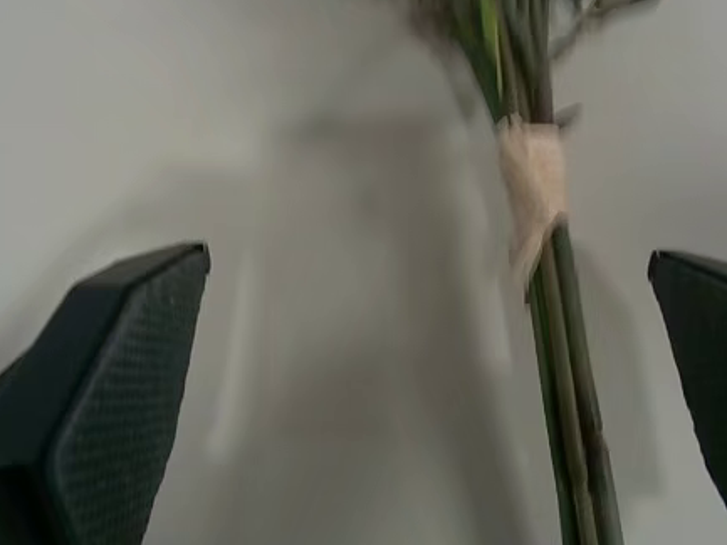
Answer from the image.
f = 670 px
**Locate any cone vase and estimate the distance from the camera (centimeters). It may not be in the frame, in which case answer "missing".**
missing

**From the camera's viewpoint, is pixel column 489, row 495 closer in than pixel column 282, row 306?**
yes

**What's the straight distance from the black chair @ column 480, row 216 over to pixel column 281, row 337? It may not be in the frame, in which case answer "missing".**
missing

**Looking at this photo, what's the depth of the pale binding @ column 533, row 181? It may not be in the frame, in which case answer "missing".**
That's 12.9 cm.

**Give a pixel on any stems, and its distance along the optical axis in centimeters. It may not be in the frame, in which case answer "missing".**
column 578, row 408, 11.4 cm

